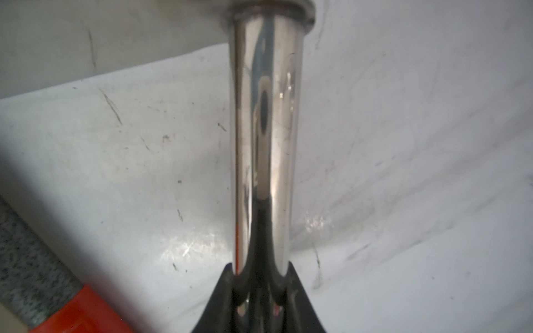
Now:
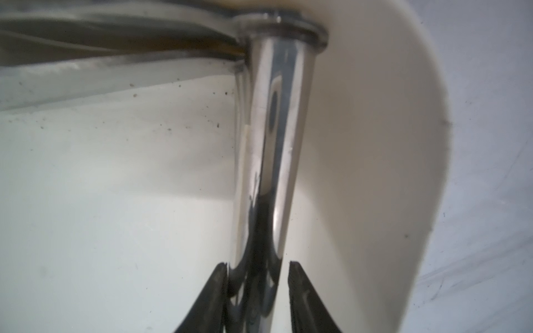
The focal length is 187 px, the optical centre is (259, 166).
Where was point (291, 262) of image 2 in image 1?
moved
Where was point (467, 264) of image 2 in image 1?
[362, 215]
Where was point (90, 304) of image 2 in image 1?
out of view
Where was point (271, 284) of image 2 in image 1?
moved
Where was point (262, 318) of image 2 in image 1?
moved
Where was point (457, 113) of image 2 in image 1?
out of view
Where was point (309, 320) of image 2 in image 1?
on the gripper
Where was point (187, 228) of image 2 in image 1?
out of view
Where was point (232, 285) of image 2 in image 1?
on the gripper
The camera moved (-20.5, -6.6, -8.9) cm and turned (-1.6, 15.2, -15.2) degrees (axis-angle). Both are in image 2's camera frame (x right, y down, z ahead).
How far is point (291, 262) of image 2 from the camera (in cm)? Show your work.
Match in image 1: it moved, so can't triangulate
Depth by eye: about 9.1 cm
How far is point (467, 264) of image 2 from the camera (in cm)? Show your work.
Match in image 1: (362, 215)
Lens distortion: small, but non-square pixels can throw off triangulation
Depth by eye: about 20.0 cm
